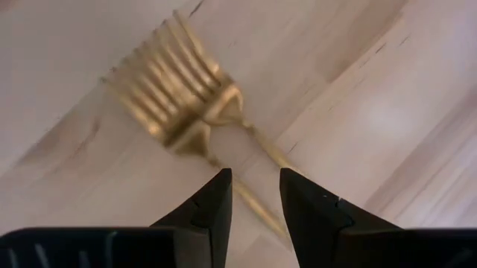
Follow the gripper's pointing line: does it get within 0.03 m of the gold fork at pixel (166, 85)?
Nope.
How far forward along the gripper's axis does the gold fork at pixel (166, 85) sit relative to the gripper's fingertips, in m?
0.028
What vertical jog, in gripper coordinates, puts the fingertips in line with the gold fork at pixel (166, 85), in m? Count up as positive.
0.036
